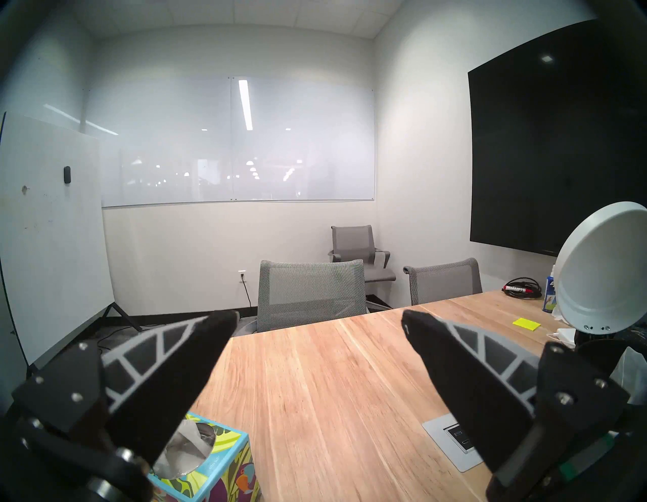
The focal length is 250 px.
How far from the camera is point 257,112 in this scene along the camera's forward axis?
7.305 ft

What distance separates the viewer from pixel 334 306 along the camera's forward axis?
102.2 centimetres

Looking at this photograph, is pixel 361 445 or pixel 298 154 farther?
pixel 298 154

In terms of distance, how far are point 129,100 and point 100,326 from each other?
7.234ft

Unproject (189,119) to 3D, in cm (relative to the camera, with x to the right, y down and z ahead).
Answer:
(-122.5, -119.6, 208.3)

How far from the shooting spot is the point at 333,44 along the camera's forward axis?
2302mm

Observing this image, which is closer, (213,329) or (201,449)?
(213,329)

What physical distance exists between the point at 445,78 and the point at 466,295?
4.640 ft

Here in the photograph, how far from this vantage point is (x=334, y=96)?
2.383 meters

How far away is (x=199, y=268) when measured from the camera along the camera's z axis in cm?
229.2

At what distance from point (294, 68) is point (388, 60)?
2.987 ft

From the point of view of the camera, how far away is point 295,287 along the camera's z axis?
1040 millimetres

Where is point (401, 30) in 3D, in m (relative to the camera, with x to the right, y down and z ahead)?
(0.696, -1.915, 1.841)

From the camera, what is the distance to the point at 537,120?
845mm

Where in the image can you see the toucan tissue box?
(209, 465)

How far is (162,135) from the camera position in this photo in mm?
2045

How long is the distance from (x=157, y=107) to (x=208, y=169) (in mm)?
770

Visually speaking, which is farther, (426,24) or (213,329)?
(426,24)
